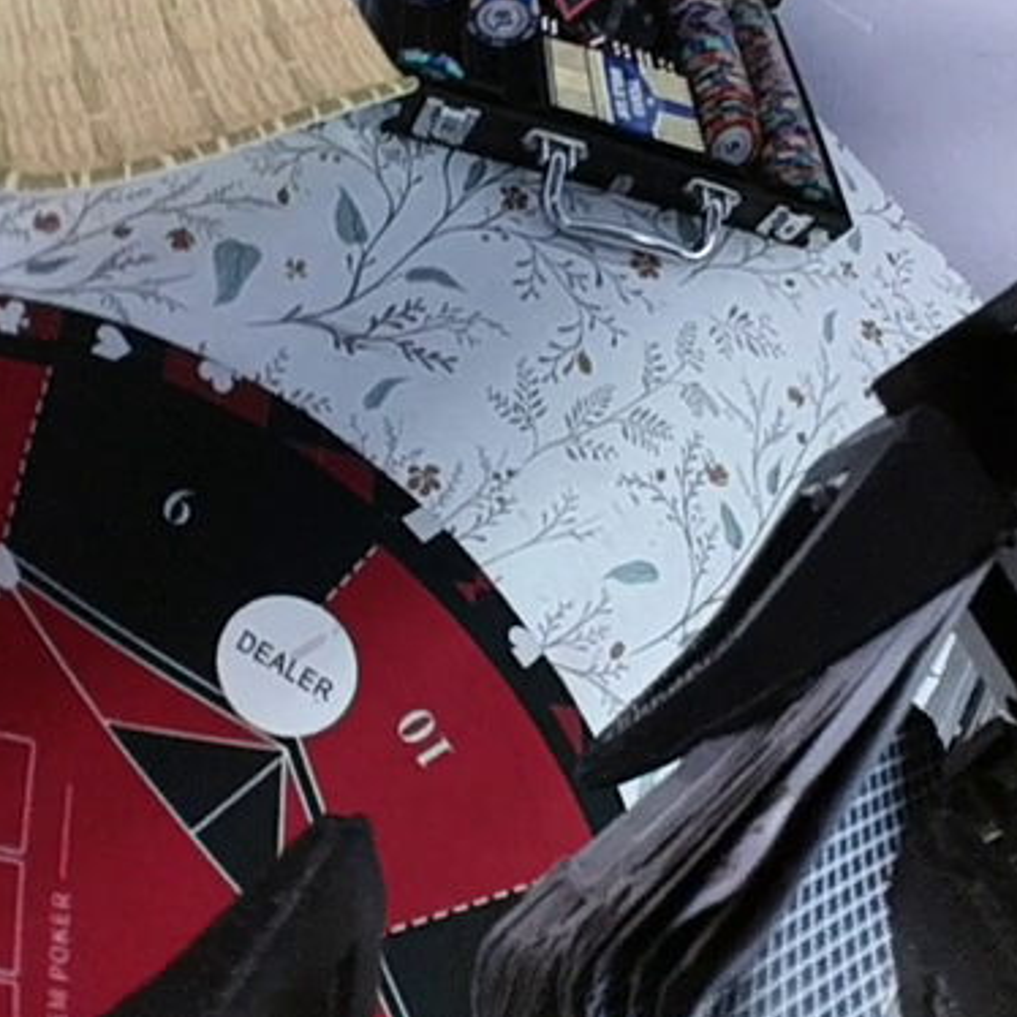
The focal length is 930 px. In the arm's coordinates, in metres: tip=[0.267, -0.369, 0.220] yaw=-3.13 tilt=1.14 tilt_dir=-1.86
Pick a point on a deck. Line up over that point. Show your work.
Deck: at (795, 898)
Going straight down, the gripper lands at: (640, 862)
Gap right in the image ≈ 0.019 m
Gap up in the image ≈ -0.004 m
Image right, in the arm's axes = (cos(yaw), sin(yaw)) = (cos(-3.13), sin(-3.13)) = (-1.000, -0.012)
Image up, in the arm's axes = (-sin(yaw), cos(yaw)) = (0.012, -1.000)
Move = gap right × image right + gap up × image up = 0.019 × (-1.000, -0.012) + (-0.004) × (0.012, -1.000) = (-0.019, 0.004) m
Target = tip + move = (0.267, -0.369) + (-0.019, 0.004) = (0.248, -0.365) m
Distance to move = √((-0.019)² + 0.004²) = 0.019 m
Lined up before the move (within 0.02 m)? 0.019 < 0.02, so yes
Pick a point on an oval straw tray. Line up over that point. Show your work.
Oval straw tray: at (131, 39)
Going straight down, the gripper lands at: (640, 862)
Gap right in the image ≈ -0.143 m
Gap up in the image ≈ 0.318 m
Image right, in the arm's axes = (cos(yaw), sin(yaw)) = (cos(-3.13), sin(-3.13)) = (-1.000, -0.012)
Image up, in the arm's axes = (-sin(yaw), cos(yaw)) = (0.012, -1.000)
Move = gap right × image right + gap up × image up = -0.143 × (-1.000, -0.012) + 0.318 × (0.012, -1.000) = (0.147, -0.316) m
Target = tip + move = (0.267, -0.369) + (0.147, -0.316) = (0.414, -0.685) m
Distance to move = √(0.147² + (-0.316)²) = 0.349 m
Lined up before the move (within 0.02 m)? 0.349 ≥ 0.02, so no
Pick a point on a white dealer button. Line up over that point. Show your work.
White dealer button: at (286, 670)
Going straight down, the gripper lands at: (640, 862)
Gap right in the image ≈ -0.006 m
Gap up in the image ≈ 0.074 m
Image right, in the arm's axes = (cos(yaw), sin(yaw)) = (cos(-3.13), sin(-3.13)) = (-1.000, -0.012)
Image up, in the arm's axes = (-sin(yaw), cos(yaw)) = (0.012, -1.000)
Move = gap right × image right + gap up × image up = -0.006 × (-1.000, -0.012) + 0.074 × (0.012, -1.000) = (0.007, -0.074) m
Target = tip + move = (0.267, -0.369) + (0.007, -0.074) = (0.274, -0.443) m
Distance to move = √(0.007² + (-0.074)²) = 0.074 m
Lined up before the move (within 0.02 m)? 0.074 ≥ 0.02, so no
